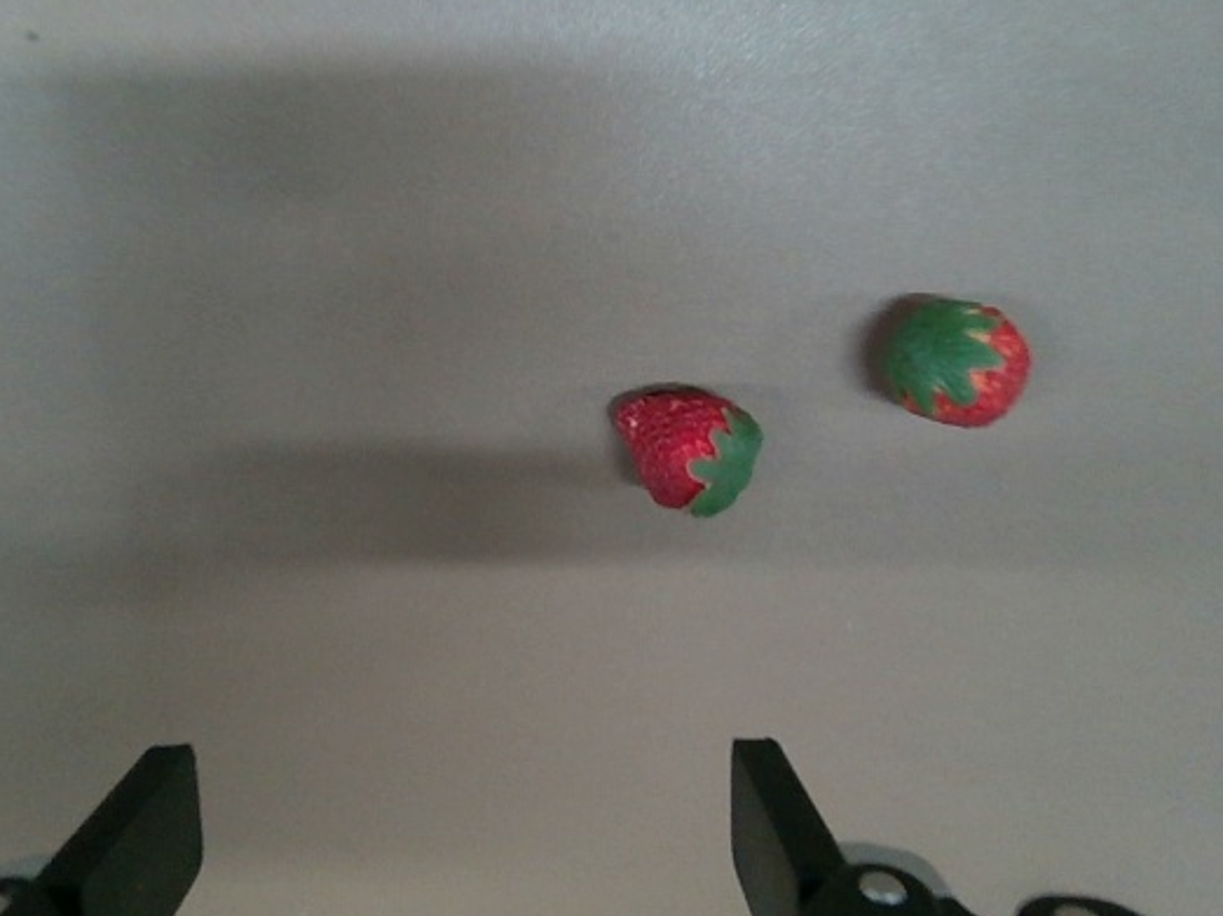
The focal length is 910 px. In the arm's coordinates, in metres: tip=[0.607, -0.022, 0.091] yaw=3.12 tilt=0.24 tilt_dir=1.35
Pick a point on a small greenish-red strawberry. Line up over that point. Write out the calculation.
Small greenish-red strawberry: at (694, 446)
Going straight down, the gripper lands at: (498, 528)
Error right in the image ≈ 0.048 m
Error up in the image ≈ 0.034 m
Image right, in the arm's axes = (cos(yaw), sin(yaw)) = (cos(3.12), sin(3.12)) = (-1.000, 0.022)
Image up, in the arm's axes = (-sin(yaw), cos(yaw)) = (-0.022, -1.000)
Move = error right · image right + error up · image up = 0.048 · (-1.000, 0.022) + 0.034 · (-0.022, -1.000) = (-0.049, -0.033) m
New position = tip + move = (0.607, -0.022) + (-0.049, -0.033) = (0.558, -0.055) m
Distance to move = √((-0.049)² + (-0.033)²) = 0.059 m
Lined up to begin with (within 0.02 m)? 0.059 ≥ 0.02, so no
